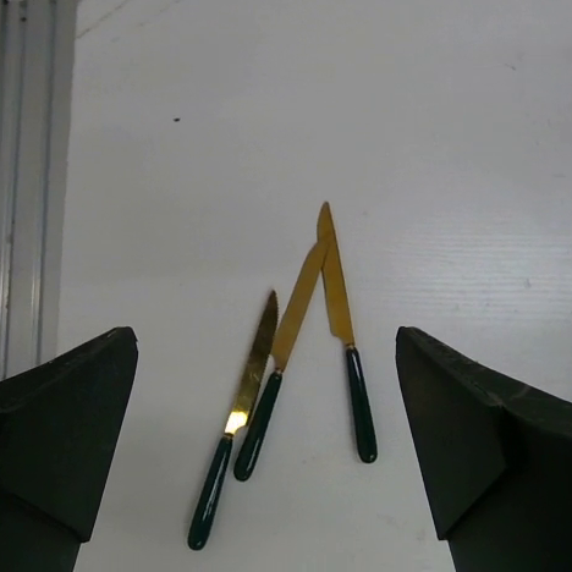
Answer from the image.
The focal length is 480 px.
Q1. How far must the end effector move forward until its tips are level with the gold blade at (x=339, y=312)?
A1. 13.1 cm

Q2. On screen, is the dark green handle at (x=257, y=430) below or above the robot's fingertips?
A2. below

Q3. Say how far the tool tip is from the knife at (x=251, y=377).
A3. 21.9 cm

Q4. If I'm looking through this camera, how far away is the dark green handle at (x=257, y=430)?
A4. 35.2 cm

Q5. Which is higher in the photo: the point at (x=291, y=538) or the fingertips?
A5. the fingertips

